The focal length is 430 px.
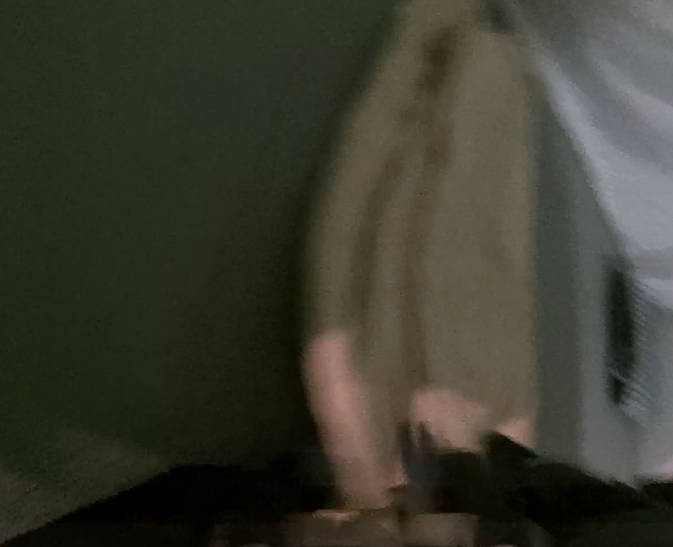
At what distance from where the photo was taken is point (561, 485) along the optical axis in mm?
72

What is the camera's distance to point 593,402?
0.404 metres

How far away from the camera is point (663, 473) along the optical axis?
1.930ft

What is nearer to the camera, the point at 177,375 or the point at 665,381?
the point at 177,375

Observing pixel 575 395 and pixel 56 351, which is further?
pixel 575 395

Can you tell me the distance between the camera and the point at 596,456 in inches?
15.92

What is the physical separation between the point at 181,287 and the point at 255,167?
55 mm

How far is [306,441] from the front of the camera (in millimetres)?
148

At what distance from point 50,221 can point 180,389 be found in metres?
0.067

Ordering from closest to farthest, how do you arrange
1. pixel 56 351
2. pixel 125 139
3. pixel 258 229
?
1. pixel 56 351
2. pixel 125 139
3. pixel 258 229

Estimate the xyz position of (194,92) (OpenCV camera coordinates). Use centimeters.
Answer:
(-5.4, -6.9, 14.4)

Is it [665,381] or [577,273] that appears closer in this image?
[577,273]

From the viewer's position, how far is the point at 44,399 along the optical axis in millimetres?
95

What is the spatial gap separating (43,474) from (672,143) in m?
0.776

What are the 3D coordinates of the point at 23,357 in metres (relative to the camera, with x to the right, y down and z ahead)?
(-0.089, 0.020, 0.093)

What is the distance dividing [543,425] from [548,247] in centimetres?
15.9

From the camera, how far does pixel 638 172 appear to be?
57.8cm

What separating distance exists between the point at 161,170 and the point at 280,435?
101 millimetres

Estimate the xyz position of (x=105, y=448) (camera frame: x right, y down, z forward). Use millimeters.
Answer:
(-70, 48, 104)

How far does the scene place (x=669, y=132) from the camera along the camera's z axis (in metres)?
0.480

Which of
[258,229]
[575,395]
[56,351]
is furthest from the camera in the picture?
[575,395]

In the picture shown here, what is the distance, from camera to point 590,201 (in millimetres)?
534

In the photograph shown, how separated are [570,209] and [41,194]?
1.614ft
